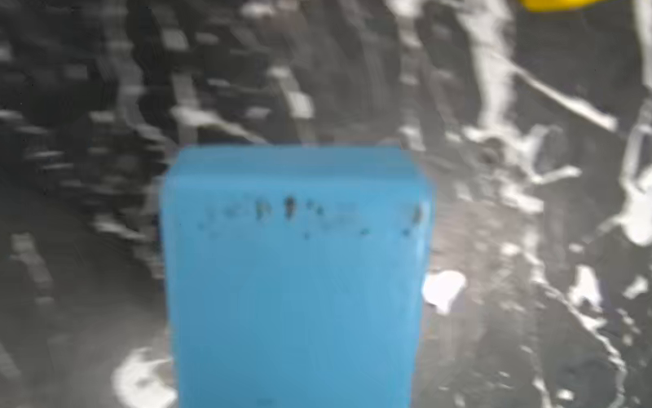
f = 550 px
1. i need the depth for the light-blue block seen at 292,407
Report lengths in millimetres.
62
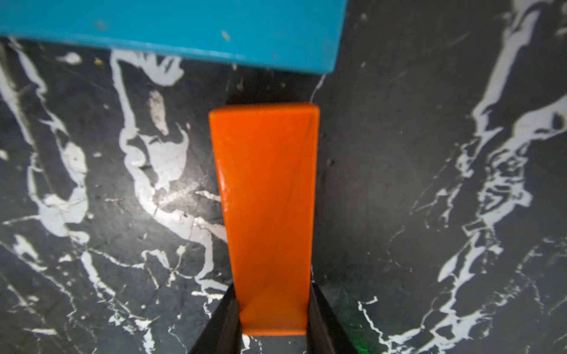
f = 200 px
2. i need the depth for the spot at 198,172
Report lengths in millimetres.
73
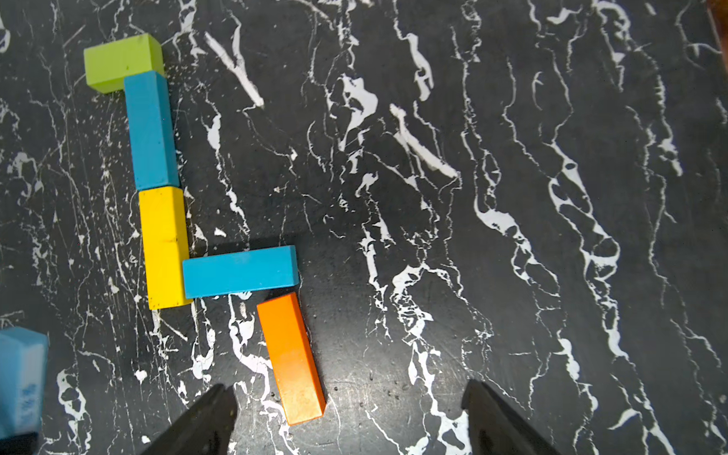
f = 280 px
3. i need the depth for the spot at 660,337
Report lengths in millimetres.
209
